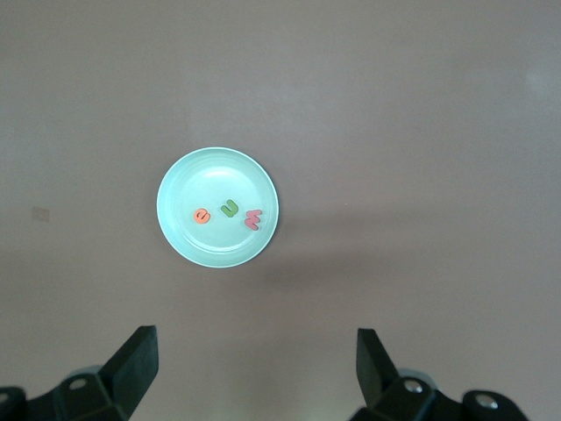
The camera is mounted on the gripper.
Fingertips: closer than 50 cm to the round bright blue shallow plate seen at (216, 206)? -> yes
